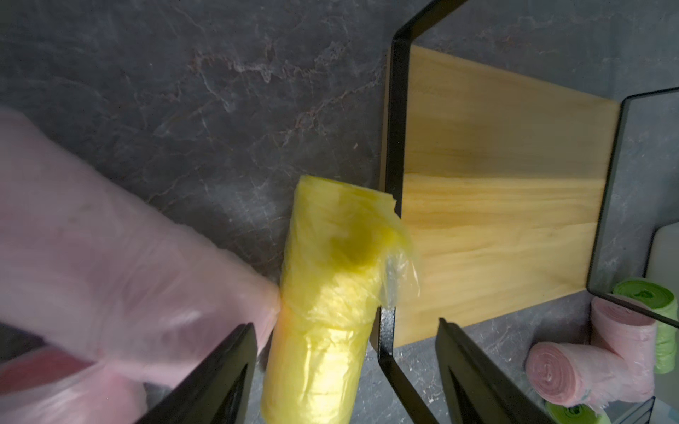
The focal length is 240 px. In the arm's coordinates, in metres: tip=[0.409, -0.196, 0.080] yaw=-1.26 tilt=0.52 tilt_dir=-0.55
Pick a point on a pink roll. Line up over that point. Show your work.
Pink roll: at (110, 257)
Where the gripper would land: (327, 314)
Error right in the image ~ -0.078 m
Error up in the image ~ 0.036 m
Image right, in the arm's axes = (cos(yaw), sin(yaw)) = (cos(-1.26), sin(-1.26)) = (0.306, -0.952)
Image up, in the arm's axes = (-sin(yaw), cos(yaw)) = (0.952, 0.306)
Move = error right * image right + error up * image up = -0.078 * (0.306, -0.952) + 0.036 * (0.952, 0.306) = (0.010, 0.085) m
New position = tip + move = (0.409, -0.196) + (0.010, 0.085) = (0.419, -0.111) m
Length of the move = sqrt(0.010**2 + 0.085**2) = 0.086 m
Lined up before moving (within 0.02 m)? 0.086 >= 0.02, so no
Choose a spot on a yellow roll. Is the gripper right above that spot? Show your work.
Yellow roll: at (330, 293)
Where the gripper would land: (327, 314)
Error right in the image ~ 0.001 m
Error up in the image ~ 0.010 m
Image right, in the arm's axes = (cos(yaw), sin(yaw)) = (cos(-1.26), sin(-1.26)) = (0.306, -0.952)
Image up, in the arm's axes = (-sin(yaw), cos(yaw)) = (0.952, 0.306)
Move = error right * image right + error up * image up = 0.001 * (0.306, -0.952) + 0.010 * (0.952, 0.306) = (0.010, 0.002) m
New position = tip + move = (0.409, -0.196) + (0.010, 0.002) = (0.419, -0.194) m
Length of the move = sqrt(0.010**2 + 0.002**2) = 0.010 m
Lined up (within 0.02 m)? 0.010 < 0.02, so yes
